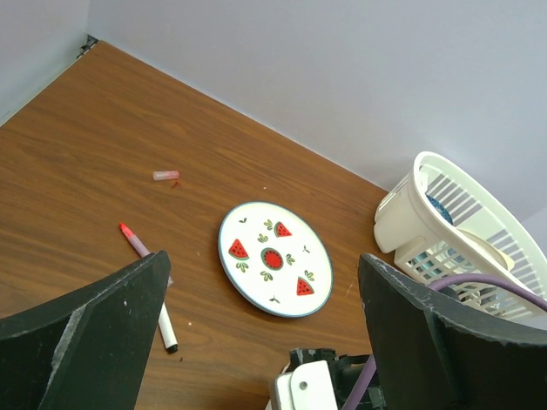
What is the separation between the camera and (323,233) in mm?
658

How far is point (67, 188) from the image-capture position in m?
0.445

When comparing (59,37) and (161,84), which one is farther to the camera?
(161,84)

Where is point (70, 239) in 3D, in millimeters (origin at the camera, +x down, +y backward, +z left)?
(42, -406, 242)

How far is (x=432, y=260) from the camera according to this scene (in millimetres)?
659

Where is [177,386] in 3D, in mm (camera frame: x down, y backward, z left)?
(198, -366, 104)

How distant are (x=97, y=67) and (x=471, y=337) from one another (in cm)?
71.6

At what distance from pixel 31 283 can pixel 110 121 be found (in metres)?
0.294

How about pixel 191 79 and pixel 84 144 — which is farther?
pixel 191 79

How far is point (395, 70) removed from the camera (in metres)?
0.694

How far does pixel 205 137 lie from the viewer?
25.84 inches

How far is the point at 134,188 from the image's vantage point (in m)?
0.498

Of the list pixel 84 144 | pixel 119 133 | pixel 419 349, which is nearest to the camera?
pixel 419 349

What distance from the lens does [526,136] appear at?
0.777 metres

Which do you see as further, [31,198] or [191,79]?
[191,79]

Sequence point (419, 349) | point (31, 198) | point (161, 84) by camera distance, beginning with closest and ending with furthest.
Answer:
point (419, 349)
point (31, 198)
point (161, 84)

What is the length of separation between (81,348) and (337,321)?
503 millimetres

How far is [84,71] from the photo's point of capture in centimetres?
59.5

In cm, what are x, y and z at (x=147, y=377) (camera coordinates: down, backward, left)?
(18.2, -35.7, 13.3)

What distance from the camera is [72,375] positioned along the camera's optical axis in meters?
0.080

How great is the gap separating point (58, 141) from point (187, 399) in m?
0.384

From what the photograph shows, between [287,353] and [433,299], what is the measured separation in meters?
0.405

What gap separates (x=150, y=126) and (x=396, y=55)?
49.7cm
